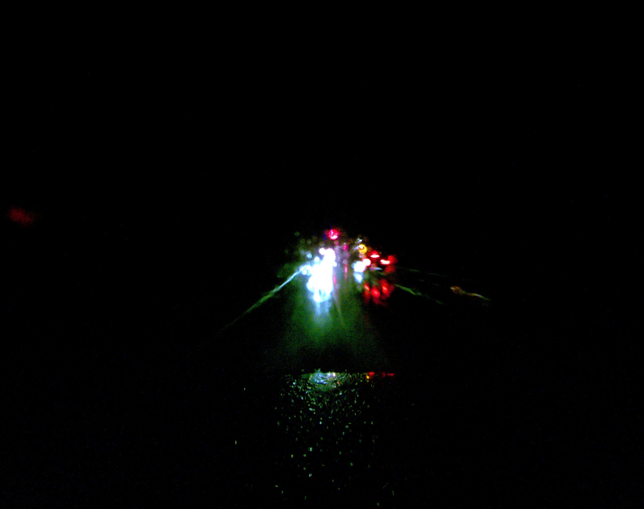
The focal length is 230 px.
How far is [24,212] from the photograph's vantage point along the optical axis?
427 centimetres

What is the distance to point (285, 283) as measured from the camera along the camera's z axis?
40.2 feet

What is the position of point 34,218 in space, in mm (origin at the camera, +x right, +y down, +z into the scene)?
(-5827, -774, 4563)

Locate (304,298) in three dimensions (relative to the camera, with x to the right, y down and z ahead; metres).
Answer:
(-0.69, 1.52, 8.30)

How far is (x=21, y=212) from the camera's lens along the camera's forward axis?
452 centimetres

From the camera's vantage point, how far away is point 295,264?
3135 cm

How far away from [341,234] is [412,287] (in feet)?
196

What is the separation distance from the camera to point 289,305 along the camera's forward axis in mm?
7329

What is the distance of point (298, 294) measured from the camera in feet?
30.6

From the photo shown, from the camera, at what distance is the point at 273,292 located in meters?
9.39

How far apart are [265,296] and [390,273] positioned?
8673 mm

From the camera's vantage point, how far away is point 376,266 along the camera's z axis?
14437 millimetres

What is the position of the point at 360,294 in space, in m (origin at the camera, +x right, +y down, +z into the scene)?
(1.44, 1.46, 8.84)

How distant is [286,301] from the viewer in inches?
310
